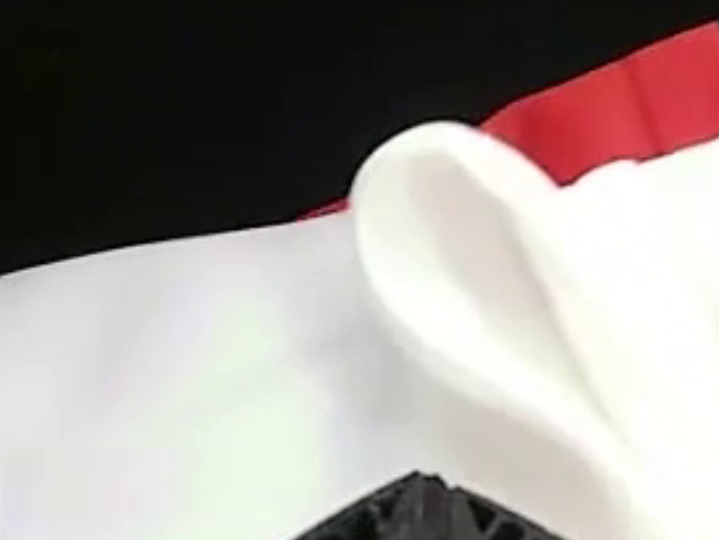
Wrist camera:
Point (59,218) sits 276 mm from the camera.
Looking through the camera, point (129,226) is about 272 mm away.
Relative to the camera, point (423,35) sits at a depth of 285 mm.
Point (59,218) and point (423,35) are 94 mm apart.
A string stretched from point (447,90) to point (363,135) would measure 22 mm.
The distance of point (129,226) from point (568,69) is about 106 mm.
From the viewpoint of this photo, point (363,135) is 275 mm away.
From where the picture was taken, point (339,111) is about 279 mm away.
